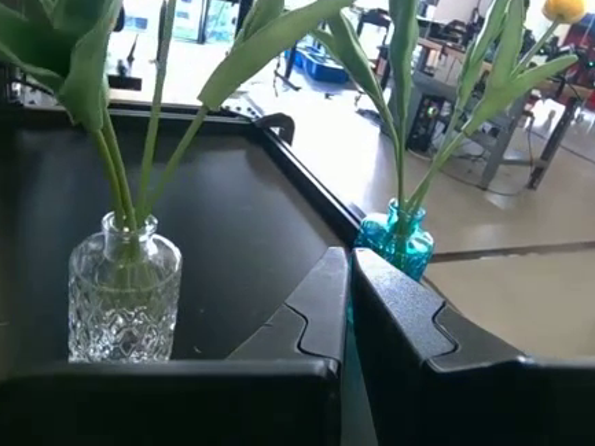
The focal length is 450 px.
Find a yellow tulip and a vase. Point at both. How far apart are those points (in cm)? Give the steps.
Yellow tulip: pixel (566, 0), depth: about 33.7 cm
Vase: pixel (392, 233), depth: about 36.0 cm
Offset across the image: about 22.1 cm
Depth offset = 36.0 - 33.7 = 2.3 cm
Straight-line distance = sqrt(offset across the image^2 + depth offset^2) = sqrt(22.1^2 + 2.3^2) = 22.2 cm
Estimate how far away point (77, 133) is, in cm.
59.4
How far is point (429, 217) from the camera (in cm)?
256.7
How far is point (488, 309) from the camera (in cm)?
189.6
